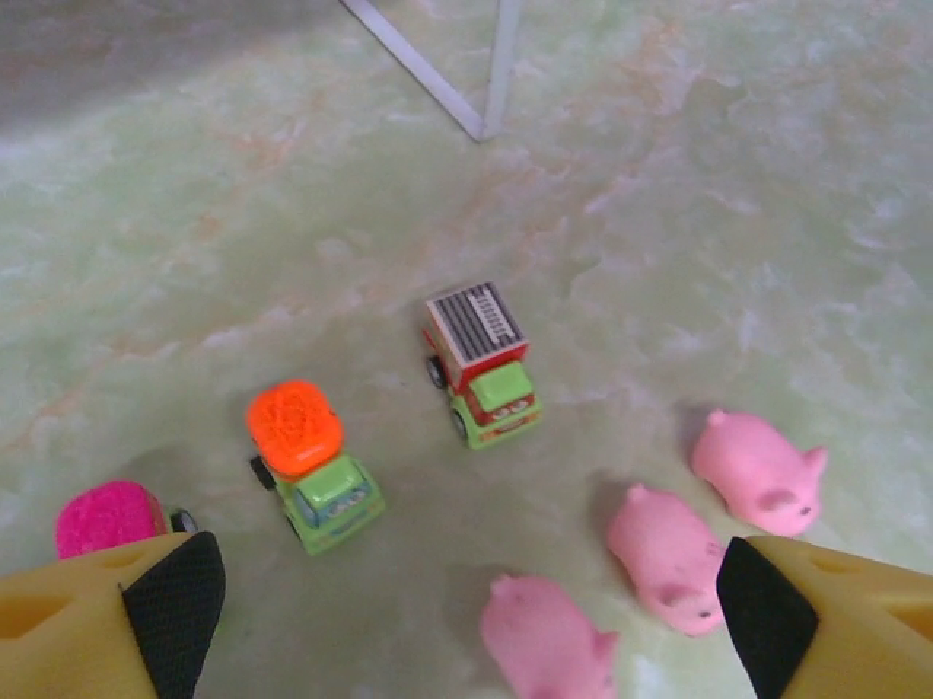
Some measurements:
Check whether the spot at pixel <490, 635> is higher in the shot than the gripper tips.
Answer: No.
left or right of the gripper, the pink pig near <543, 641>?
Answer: Right, I think.
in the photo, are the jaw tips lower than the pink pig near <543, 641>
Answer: No.
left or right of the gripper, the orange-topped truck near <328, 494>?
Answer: Left, I think.
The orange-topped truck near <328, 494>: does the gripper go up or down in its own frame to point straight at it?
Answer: Move down.
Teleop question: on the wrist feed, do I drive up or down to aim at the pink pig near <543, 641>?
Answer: In the picture, down.
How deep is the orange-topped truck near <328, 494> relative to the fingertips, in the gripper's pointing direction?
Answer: The orange-topped truck near <328, 494>: 6.1 centimetres.
